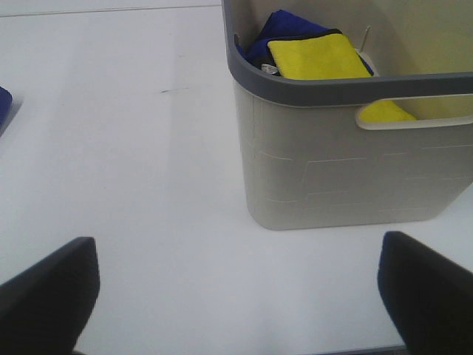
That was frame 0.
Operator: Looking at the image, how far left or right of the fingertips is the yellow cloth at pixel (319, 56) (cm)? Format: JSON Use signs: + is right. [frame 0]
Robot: {"right_cm": 11.5}
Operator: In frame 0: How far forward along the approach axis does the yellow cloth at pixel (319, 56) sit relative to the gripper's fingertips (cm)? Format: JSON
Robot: {"result_cm": 39.3}
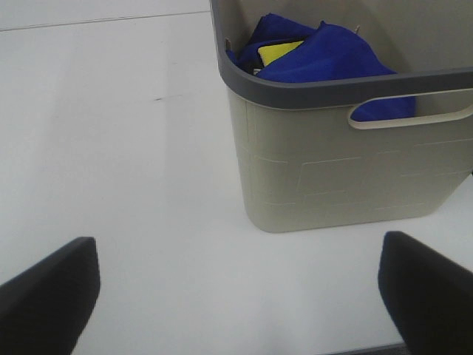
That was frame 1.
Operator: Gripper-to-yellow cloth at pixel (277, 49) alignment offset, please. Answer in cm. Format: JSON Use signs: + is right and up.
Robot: {"right_cm": 6.1, "up_cm": 3.9}
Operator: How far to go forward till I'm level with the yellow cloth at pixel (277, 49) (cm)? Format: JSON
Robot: {"result_cm": 40.7}
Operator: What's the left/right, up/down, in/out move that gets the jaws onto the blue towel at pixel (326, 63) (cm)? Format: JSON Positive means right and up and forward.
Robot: {"right_cm": 11.4, "up_cm": 2.8, "forward_cm": 35.1}
